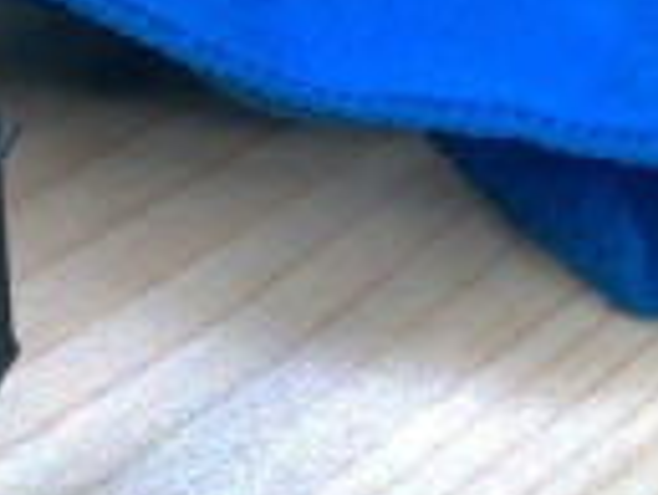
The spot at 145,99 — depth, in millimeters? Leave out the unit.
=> 164
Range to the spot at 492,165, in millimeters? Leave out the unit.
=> 162
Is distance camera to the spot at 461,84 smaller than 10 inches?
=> Yes.
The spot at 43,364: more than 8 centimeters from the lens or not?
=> Yes.
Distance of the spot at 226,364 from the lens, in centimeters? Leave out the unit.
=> 14.6
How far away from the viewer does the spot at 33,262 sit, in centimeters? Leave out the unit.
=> 14.9
